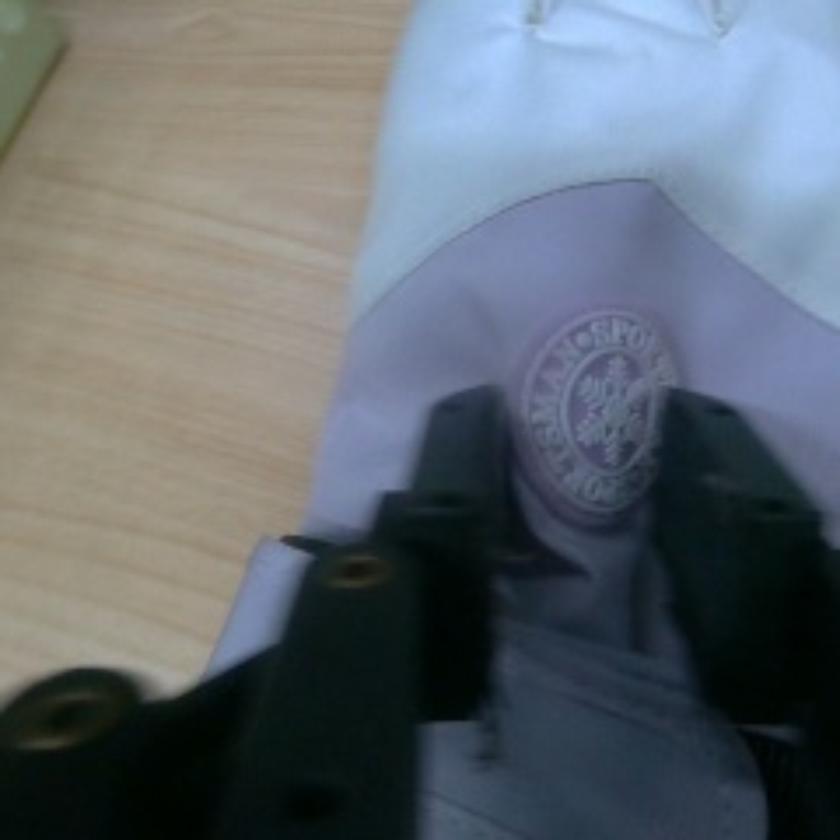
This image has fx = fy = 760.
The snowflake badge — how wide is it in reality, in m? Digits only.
0.02

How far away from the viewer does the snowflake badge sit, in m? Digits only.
0.10

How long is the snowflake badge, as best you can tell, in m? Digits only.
0.03

